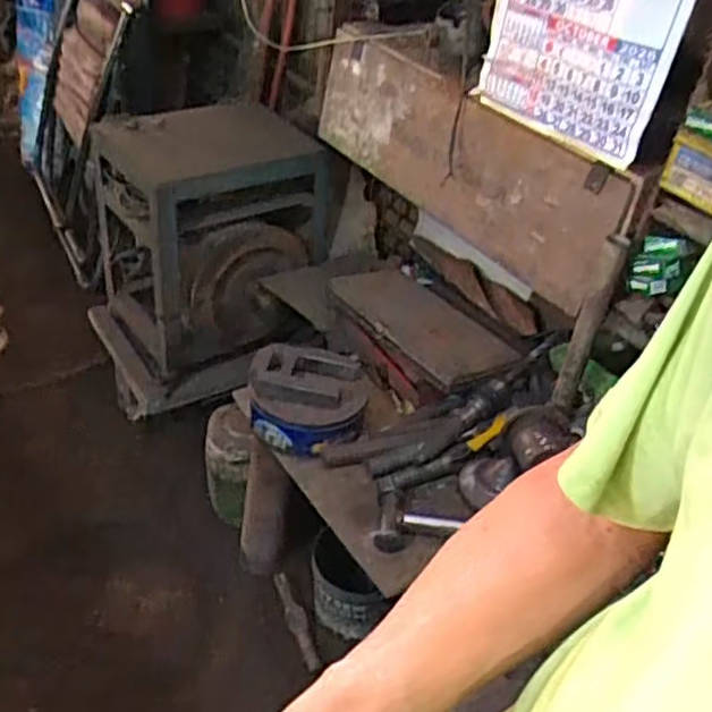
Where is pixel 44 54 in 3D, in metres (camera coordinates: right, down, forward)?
(-1.036, -1.002, 2.495)

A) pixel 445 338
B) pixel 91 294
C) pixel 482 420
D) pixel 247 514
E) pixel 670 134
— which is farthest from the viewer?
pixel 91 294

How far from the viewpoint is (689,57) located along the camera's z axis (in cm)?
88.2

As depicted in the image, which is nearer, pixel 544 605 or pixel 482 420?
pixel 544 605

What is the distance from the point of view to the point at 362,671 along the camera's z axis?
1.344 feet

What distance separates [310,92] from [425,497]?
3.824 ft

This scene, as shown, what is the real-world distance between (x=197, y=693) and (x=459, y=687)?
42.01 inches

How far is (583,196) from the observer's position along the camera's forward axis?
1.058m

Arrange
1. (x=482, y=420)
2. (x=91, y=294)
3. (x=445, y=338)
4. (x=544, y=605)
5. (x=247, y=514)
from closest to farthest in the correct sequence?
(x=544, y=605) → (x=482, y=420) → (x=445, y=338) → (x=247, y=514) → (x=91, y=294)

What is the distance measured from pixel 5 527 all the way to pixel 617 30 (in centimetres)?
138.6

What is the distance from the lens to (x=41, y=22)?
2540 mm

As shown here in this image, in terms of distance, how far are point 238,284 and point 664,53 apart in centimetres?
104.2

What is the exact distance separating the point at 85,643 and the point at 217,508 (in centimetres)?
37.4

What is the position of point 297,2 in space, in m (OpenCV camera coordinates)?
(-0.150, -0.910, 1.931)

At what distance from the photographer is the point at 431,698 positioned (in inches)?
16.11

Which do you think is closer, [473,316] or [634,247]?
[634,247]

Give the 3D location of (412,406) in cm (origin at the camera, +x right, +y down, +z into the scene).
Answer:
(9.5, 8.5, 126.6)

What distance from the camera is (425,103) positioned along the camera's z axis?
1.272 m

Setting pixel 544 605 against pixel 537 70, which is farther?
pixel 537 70

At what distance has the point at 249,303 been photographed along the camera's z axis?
1733 millimetres

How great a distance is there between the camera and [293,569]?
59.90 inches

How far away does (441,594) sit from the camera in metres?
0.422

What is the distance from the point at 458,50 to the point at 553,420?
0.609 meters
